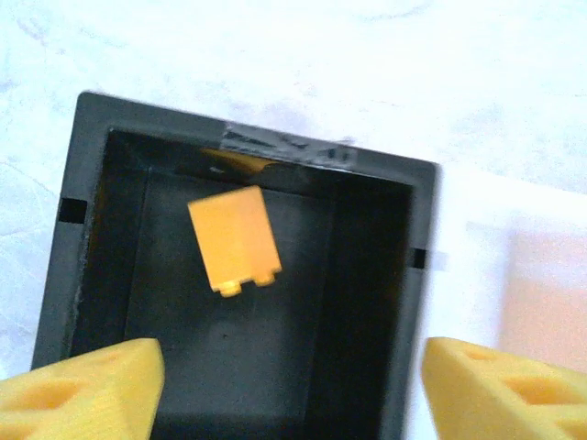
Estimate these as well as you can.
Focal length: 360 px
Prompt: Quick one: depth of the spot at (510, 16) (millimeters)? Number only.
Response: 231

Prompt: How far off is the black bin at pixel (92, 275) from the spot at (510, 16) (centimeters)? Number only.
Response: 28.1

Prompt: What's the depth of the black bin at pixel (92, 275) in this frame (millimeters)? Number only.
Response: 112

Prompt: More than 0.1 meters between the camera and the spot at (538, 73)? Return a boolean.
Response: True

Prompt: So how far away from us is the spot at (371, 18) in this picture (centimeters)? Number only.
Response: 20.8

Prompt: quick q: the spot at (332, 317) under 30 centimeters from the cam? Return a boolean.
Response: True

